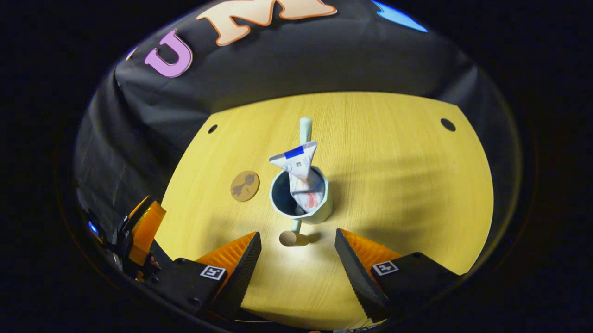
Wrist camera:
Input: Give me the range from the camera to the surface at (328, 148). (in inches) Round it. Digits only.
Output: 13
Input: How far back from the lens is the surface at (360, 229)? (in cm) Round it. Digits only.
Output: 21
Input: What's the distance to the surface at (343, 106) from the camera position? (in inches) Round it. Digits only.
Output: 15
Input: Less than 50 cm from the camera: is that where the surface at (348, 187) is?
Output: yes
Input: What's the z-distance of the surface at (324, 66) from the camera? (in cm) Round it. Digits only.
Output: 33
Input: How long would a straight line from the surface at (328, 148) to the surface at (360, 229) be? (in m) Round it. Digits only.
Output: 0.20
